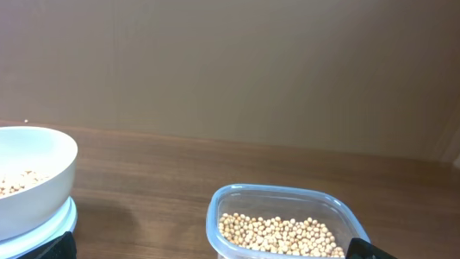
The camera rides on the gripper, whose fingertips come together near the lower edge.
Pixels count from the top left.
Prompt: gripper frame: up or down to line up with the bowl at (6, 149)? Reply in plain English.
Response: It's down.

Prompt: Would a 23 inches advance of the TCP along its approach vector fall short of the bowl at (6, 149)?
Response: no

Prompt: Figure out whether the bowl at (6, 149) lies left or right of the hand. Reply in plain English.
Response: left

